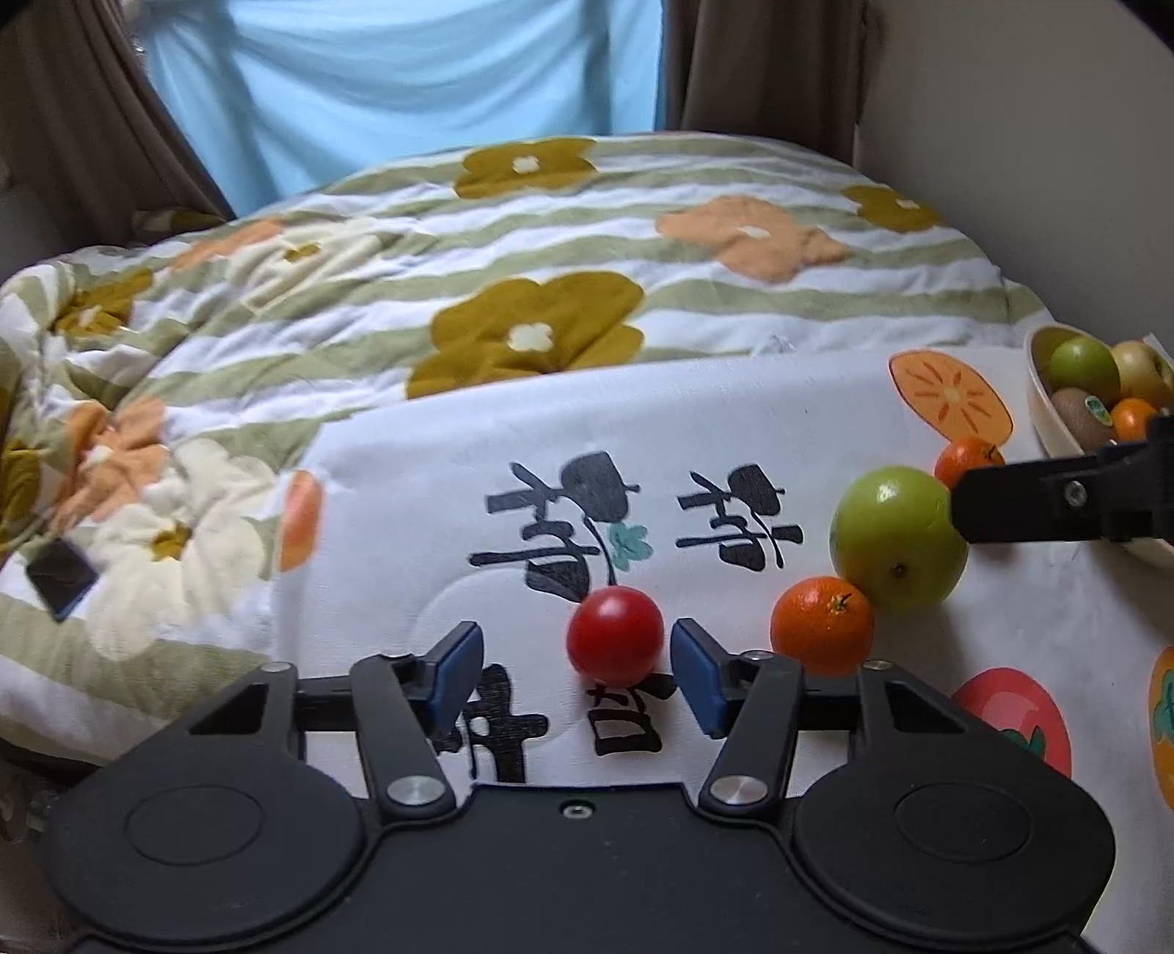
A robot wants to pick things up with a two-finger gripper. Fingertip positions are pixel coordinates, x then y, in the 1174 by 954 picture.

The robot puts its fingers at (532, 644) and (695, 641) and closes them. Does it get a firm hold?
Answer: Yes

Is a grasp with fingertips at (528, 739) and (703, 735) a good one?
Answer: No

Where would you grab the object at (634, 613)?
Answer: [[538, 640], [690, 649]]

